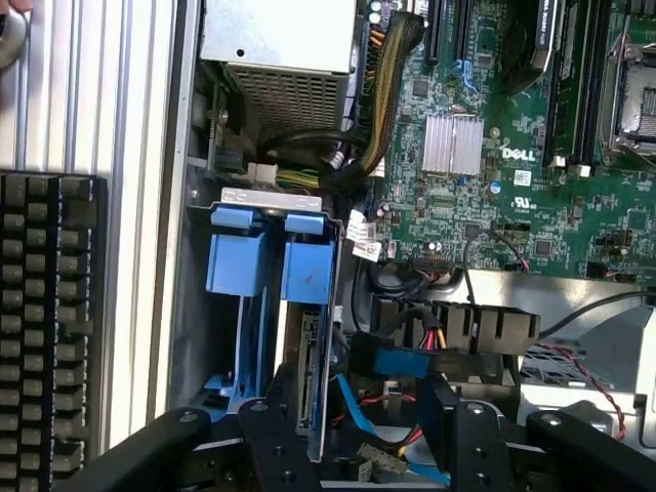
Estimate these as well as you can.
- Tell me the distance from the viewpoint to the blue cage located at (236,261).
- 18.0 centimetres.
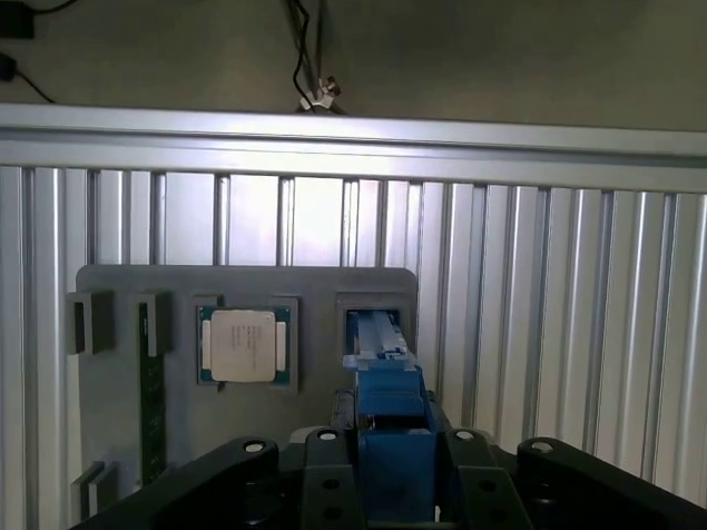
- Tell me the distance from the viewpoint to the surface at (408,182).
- 27.1 centimetres.
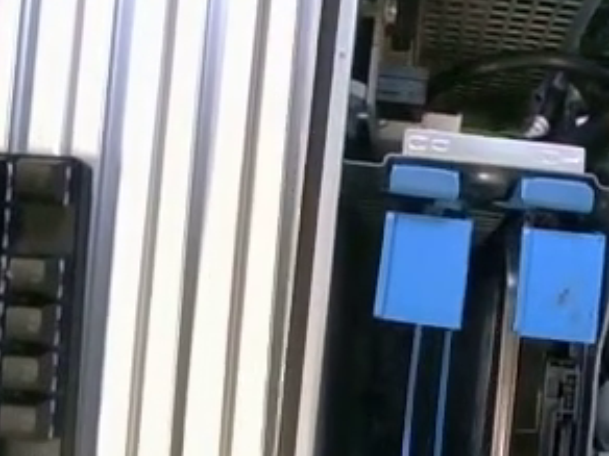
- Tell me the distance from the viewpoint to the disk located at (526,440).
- 19.6 centimetres.
